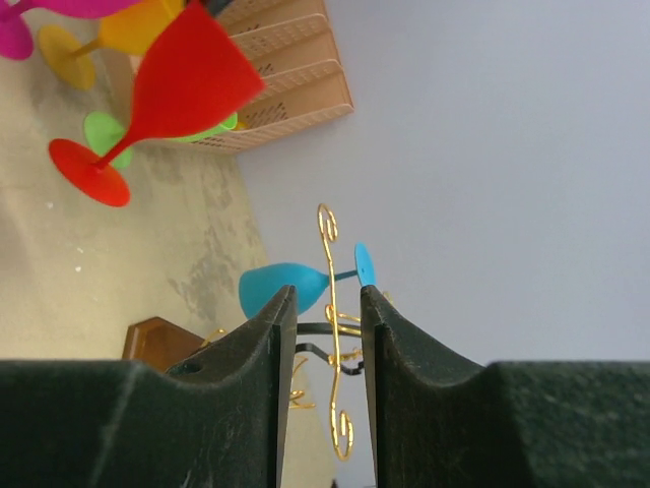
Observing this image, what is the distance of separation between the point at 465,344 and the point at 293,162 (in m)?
0.52

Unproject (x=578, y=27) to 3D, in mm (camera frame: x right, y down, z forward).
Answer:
(425, -382, 679)

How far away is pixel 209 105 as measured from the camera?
0.31 meters

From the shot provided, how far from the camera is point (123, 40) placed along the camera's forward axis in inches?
17.16

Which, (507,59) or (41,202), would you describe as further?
(507,59)

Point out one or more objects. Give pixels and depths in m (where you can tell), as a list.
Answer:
- tan slotted organizer (284, 75): 0.704 m
- red wine glass (186, 83)
- blue wine glass (276, 285)
- wine glass rack (334, 317)

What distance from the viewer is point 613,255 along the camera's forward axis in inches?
28.82

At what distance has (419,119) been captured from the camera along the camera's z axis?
768mm

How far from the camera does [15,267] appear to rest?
361 millimetres

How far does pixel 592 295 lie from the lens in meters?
0.76

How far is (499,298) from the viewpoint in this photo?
79.6cm

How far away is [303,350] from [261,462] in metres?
0.39

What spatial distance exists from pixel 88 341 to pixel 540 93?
2.603 ft

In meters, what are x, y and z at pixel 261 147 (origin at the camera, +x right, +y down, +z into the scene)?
(-0.149, -0.215, 0.844)

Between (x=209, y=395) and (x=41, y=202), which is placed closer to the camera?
(x=209, y=395)

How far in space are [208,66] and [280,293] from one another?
0.761 feet

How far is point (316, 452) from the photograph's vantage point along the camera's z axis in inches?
34.08

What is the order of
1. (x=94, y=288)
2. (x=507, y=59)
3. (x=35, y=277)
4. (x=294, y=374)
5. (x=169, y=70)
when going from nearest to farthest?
(x=169, y=70), (x=35, y=277), (x=94, y=288), (x=507, y=59), (x=294, y=374)
